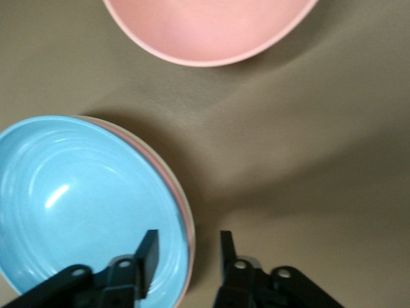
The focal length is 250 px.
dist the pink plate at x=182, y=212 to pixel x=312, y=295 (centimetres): 10.7
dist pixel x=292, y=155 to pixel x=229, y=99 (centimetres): 6.5
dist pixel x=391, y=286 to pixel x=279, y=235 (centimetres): 9.2
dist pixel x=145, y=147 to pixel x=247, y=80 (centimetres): 9.3
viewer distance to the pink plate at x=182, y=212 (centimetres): 18.3
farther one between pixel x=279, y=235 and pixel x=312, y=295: pixel x=279, y=235
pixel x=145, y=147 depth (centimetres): 19.5
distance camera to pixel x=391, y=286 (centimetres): 19.3
